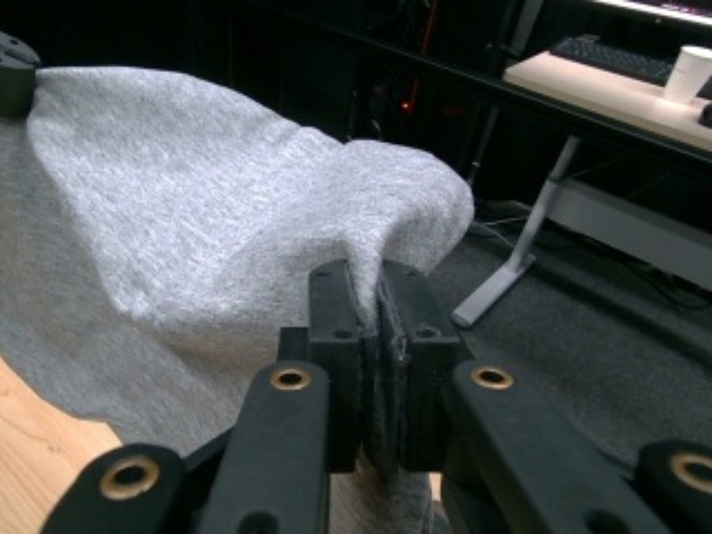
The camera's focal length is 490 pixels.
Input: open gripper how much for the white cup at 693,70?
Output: 6.4 centimetres
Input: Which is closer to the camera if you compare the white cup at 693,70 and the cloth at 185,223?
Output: The cloth
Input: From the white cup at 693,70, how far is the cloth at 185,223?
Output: 112.7 centimetres
